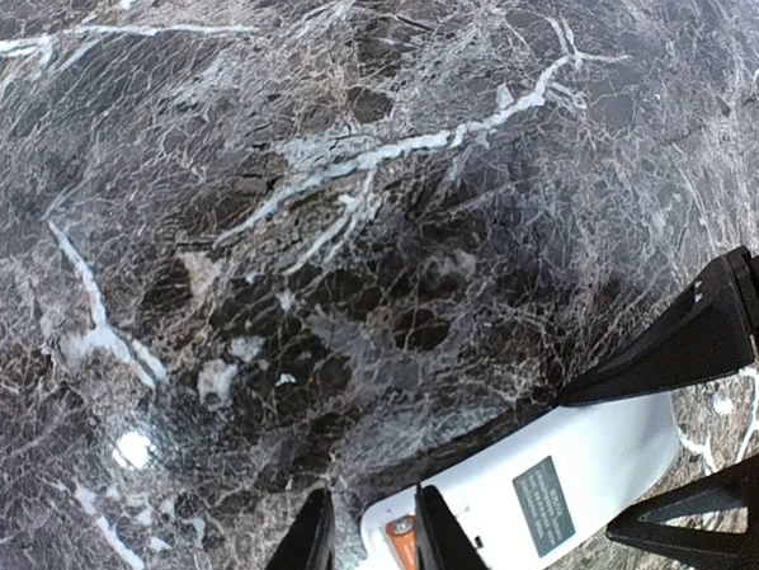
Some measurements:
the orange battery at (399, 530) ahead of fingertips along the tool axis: 1 centimeter.
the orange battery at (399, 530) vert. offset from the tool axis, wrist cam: Down 3 centimeters.
